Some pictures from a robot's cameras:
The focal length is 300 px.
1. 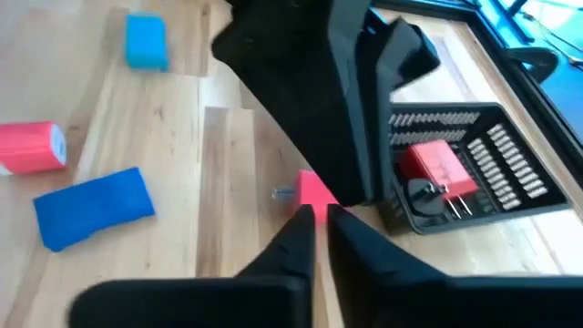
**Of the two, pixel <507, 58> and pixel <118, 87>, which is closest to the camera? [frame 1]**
Pixel <118, 87>

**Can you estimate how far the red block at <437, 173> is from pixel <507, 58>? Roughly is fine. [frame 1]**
29 cm

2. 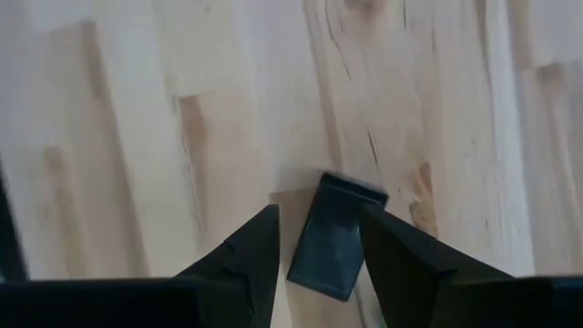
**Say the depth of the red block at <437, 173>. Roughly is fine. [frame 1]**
25 cm

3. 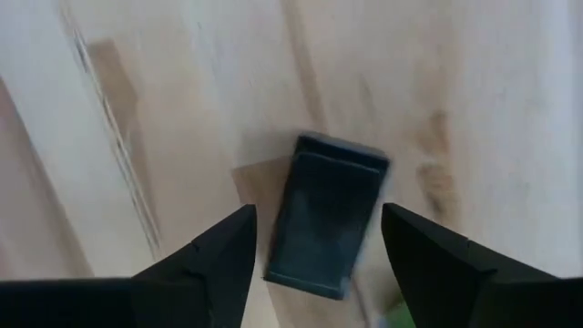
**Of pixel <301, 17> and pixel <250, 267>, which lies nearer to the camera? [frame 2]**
Pixel <250, 267>

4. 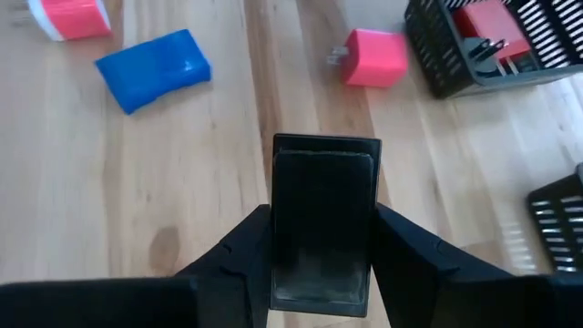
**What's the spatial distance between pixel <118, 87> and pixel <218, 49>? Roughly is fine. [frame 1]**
20 cm

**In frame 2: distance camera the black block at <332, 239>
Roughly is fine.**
15 cm

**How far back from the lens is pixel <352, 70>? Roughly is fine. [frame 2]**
16 cm

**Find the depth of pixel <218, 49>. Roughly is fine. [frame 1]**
12 cm

